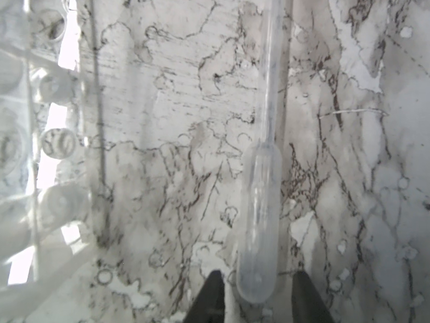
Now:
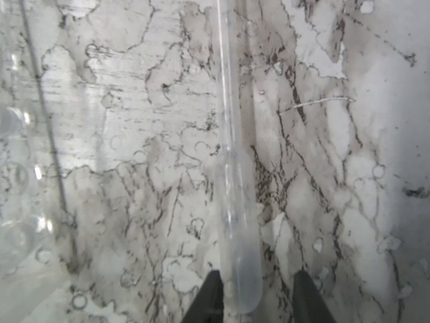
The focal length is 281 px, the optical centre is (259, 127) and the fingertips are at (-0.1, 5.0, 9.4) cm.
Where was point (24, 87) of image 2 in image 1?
[81, 57]
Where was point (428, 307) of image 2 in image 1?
out of view
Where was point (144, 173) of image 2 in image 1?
[186, 156]
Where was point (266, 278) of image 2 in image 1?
[288, 273]
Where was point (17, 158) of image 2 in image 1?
[65, 125]
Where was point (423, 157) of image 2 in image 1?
out of view
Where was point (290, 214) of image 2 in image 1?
[319, 213]
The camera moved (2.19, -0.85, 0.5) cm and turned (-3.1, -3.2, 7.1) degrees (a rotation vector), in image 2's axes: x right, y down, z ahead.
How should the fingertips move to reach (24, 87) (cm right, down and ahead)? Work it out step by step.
Match in image 1: (81, 57)
Lens distortion: small
Corrected for the turn = (81, 57) rotated by (3.1, 3.2, -7.1) degrees = (92, 65)
Shift in x = 92 - 24 = 68 px
Pixels from centre = 92 - 259 = -167 px
Depth = (focal length * move right - pixels from centre * move ahead) / shift = (281 * 2.19 - (-167) * 0.5) / 68 = (615.39 - (-83.5)) / 68 = 698.89 / 68 = 10.3 cm
Right of the camera ≈ -8.6 cm
Down from the camera ≈ -1.3 cm
From the fingertips = (right, down, depth) - fingertips = (-8.6, -1.3, 10.3) - (-0.1, 5.0, 9.4) = (-8.5, -6.3, 0.9) cm
If I closed now, would that point be between the fingertips? no
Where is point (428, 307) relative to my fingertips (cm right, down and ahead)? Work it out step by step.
Match in image 1: out of view, so can't triangulate
Depth ≈ 11.1 cm
Right of the camera ≈ 6.7 cm
Down from the camera ≈ 6.7 cm
From the fingertips = (right, down, depth) - fingertips = (6.7, 6.7, 11.1) - (-0.1, 5.0, 9.4) = (6.8, 1.7, 1.7) cm
If I closed now, would that point be between the fingertips? no
